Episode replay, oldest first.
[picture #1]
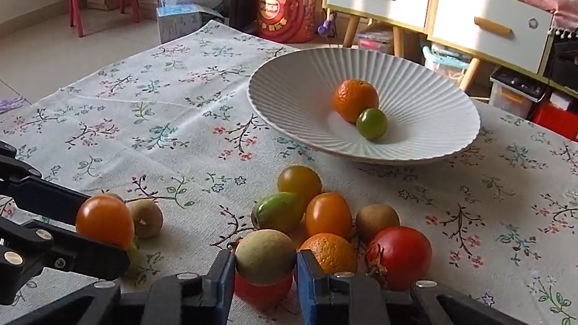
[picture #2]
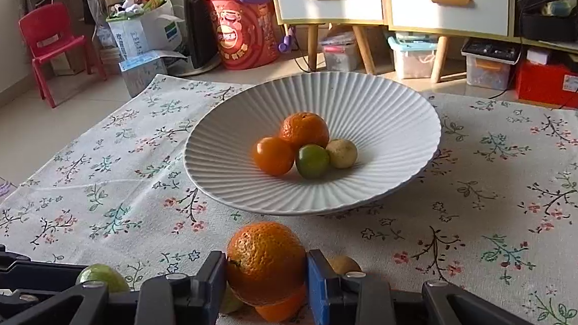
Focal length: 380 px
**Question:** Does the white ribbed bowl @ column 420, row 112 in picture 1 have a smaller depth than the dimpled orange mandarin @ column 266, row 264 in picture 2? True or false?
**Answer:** false

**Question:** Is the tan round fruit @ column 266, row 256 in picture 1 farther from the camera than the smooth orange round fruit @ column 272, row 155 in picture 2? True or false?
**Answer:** false

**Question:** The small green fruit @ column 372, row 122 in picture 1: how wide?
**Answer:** 0.027 m

